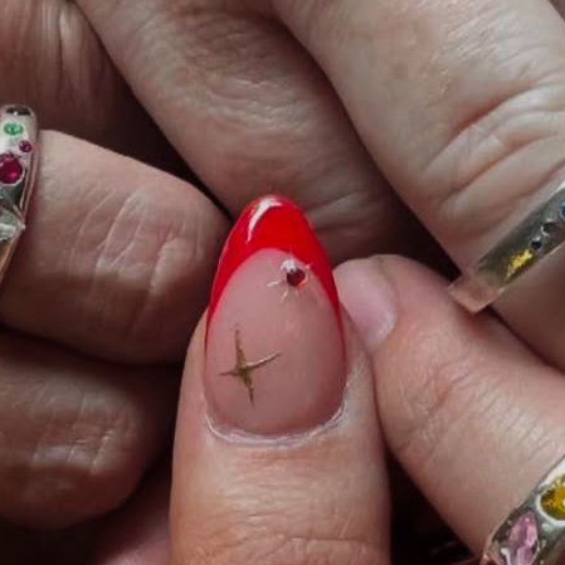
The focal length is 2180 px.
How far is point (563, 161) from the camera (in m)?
0.187
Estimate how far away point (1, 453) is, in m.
0.209
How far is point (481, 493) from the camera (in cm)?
19.3
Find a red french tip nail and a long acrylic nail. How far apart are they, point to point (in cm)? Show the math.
Red french tip nail: pixel (272, 235), depth ~ 19.4 cm
Long acrylic nail: pixel (272, 327), depth ~ 19.0 cm
Offset across the image ~ 0.8 cm
Depth offset = 19.4 - 19.0 = 0.4 cm
Straight-line distance = sqrt(offset across the image**2 + depth offset**2) = sqrt(0.8**2 + 0.4**2) = 0.9 cm
